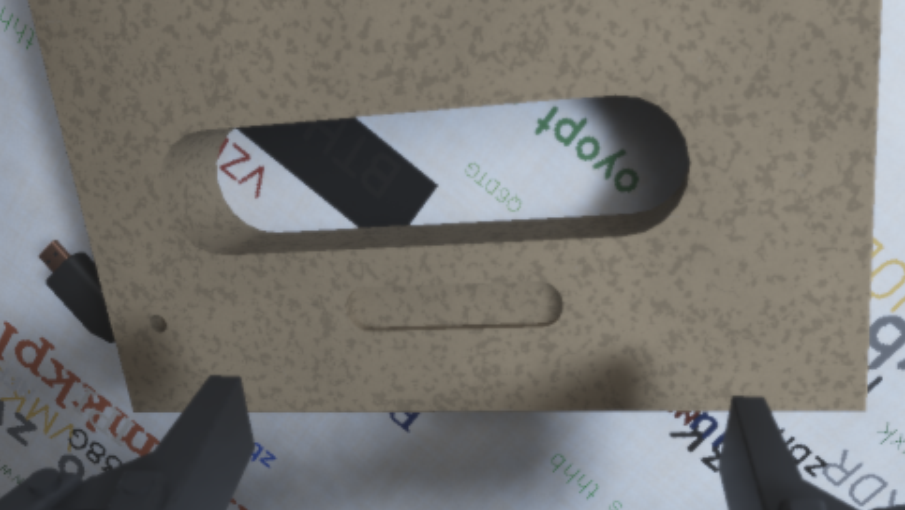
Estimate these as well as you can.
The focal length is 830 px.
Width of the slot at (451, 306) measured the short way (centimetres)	1
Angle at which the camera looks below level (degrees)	69
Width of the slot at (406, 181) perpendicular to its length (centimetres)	3
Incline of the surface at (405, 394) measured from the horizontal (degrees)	0
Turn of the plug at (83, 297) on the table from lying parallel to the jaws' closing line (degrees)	48
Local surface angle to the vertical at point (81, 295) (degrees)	89
